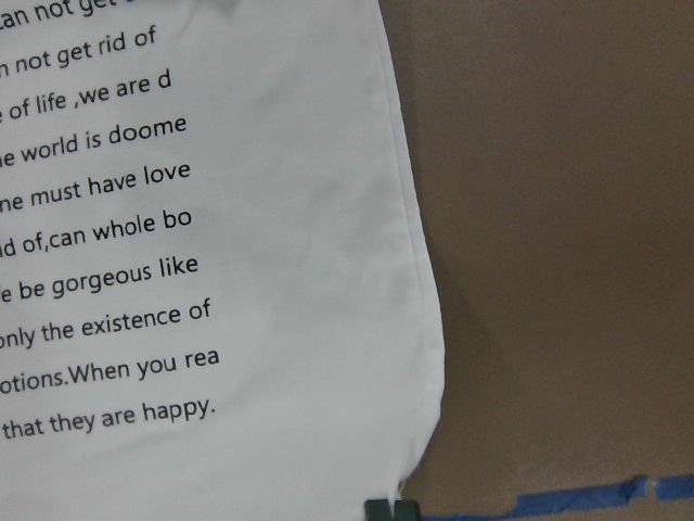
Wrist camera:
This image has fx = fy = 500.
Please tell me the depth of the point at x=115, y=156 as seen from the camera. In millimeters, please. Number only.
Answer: 236
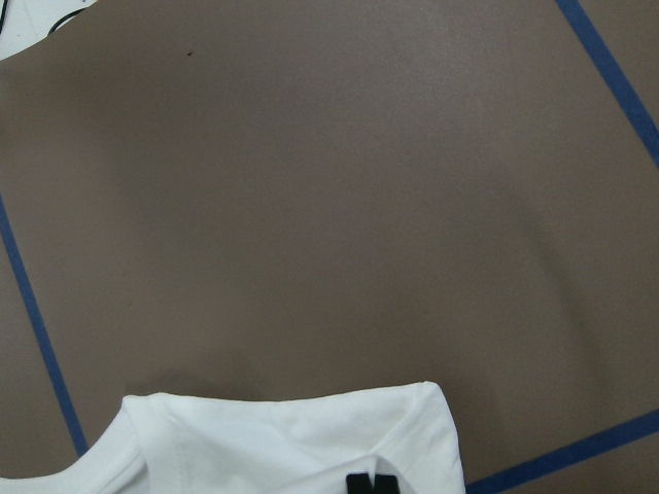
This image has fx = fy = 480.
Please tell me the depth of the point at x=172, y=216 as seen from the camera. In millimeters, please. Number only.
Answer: 317
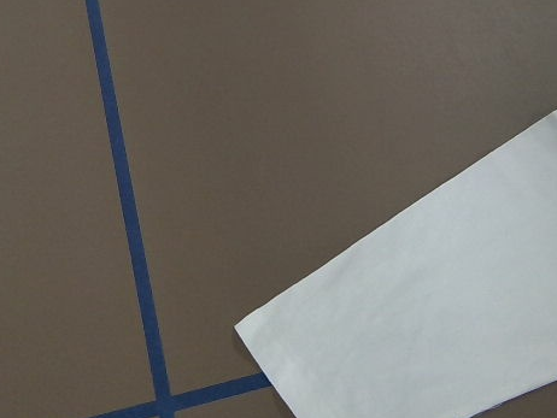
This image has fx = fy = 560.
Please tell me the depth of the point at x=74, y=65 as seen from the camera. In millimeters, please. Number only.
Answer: 432
